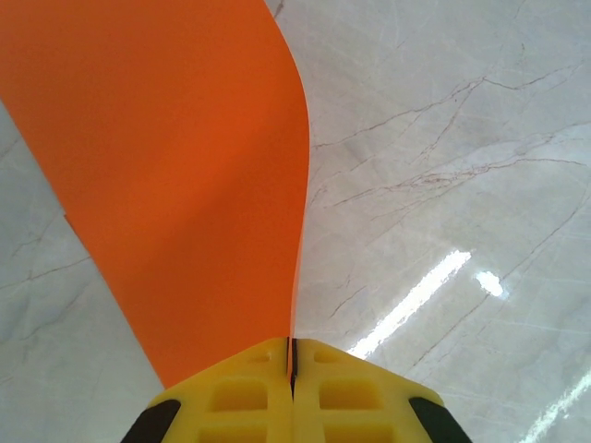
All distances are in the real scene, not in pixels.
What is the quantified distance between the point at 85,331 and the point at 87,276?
0.066 feet

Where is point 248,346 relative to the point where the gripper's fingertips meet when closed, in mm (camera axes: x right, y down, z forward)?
(-16, 11, 41)

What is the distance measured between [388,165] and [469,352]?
0.272 ft

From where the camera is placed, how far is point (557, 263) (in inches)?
6.00

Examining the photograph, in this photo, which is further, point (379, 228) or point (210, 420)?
point (379, 228)

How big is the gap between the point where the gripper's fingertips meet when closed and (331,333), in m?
0.050

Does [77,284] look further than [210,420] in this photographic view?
Yes

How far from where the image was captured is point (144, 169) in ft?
0.430

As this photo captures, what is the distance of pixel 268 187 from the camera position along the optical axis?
0.137 metres

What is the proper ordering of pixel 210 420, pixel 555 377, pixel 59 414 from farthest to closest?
pixel 555 377 → pixel 59 414 → pixel 210 420

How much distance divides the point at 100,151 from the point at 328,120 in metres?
0.086

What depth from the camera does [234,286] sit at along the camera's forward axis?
0.134 meters

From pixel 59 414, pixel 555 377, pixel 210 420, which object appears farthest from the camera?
pixel 555 377

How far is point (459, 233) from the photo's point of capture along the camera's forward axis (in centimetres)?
14.8

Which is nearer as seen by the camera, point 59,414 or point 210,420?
point 210,420

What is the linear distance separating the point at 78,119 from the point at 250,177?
0.065 meters

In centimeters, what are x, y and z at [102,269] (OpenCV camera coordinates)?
(-6.8, 1.7, 13.0)

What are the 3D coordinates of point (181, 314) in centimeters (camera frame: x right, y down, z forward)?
(-4.0, 3.3, 13.2)

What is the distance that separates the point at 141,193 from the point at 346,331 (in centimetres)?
9.3

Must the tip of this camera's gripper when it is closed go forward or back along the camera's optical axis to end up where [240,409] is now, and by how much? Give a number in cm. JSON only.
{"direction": "back", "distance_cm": 2.2}

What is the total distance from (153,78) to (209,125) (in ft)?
0.086

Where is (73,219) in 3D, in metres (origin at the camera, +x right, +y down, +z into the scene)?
(-0.078, -0.001, 0.129)

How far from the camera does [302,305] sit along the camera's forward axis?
139mm

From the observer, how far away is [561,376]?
15.1cm

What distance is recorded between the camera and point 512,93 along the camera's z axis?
0.153 meters

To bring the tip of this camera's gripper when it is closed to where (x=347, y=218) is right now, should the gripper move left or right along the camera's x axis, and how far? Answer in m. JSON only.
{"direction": "right", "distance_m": 0.022}

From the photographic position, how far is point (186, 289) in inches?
5.20
